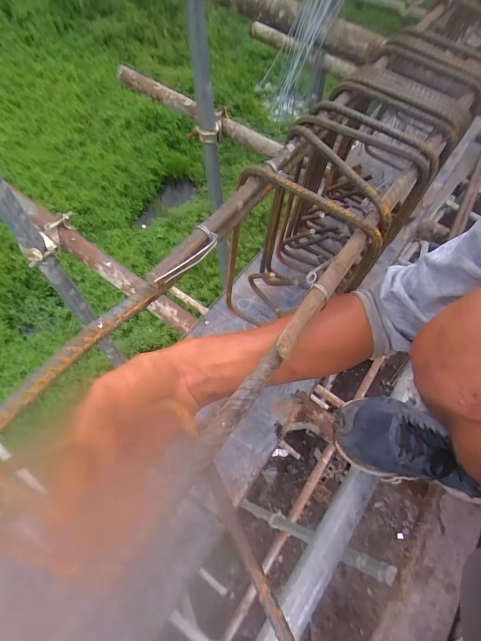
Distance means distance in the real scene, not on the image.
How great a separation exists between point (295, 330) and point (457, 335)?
0.386 feet

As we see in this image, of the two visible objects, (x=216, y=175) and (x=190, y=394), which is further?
(x=216, y=175)

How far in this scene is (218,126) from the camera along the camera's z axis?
1.052 metres

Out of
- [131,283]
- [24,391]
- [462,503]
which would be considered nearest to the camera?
[24,391]

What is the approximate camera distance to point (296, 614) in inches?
19.23

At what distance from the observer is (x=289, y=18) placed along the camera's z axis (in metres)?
0.651

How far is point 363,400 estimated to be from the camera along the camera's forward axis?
0.568 metres

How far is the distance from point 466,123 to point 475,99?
2.80 inches

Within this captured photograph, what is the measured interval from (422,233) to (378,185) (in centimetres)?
17.1

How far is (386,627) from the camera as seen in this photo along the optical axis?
51.4 centimetres

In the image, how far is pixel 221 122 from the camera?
105.0 centimetres

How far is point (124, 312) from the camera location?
11.78 inches

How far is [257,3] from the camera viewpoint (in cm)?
63.3

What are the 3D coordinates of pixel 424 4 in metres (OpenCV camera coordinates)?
(0.794, -1.365, 1.549)

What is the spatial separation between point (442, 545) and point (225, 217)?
1.954 ft

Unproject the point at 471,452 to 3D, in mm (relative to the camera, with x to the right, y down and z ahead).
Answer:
(187, 107, 291)

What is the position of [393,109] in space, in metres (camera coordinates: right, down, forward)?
(0.191, -0.263, 0.448)

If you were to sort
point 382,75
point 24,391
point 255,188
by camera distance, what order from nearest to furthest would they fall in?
point 24,391 → point 255,188 → point 382,75

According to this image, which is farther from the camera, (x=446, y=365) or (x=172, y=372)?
(x=172, y=372)

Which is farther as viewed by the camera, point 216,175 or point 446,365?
point 216,175

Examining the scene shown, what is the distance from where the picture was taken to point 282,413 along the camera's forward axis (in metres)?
0.618

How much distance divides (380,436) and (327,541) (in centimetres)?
17.6

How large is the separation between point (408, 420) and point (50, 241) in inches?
31.71
